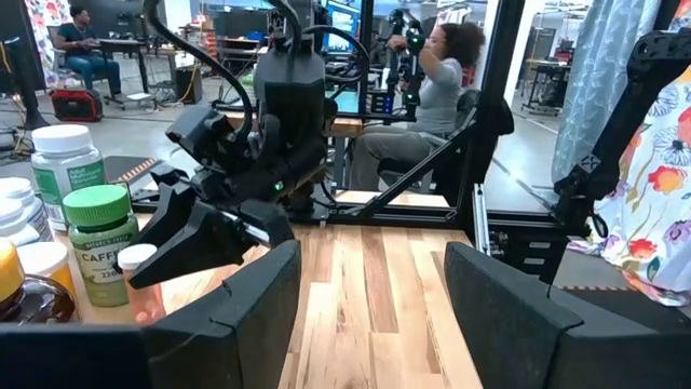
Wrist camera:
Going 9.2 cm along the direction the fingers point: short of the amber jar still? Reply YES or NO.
NO
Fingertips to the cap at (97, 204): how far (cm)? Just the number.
30.5
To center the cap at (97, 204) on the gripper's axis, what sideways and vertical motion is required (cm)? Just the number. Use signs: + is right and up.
-23.3, -5.6
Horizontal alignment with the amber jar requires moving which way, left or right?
left
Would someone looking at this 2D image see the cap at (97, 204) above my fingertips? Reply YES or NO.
YES
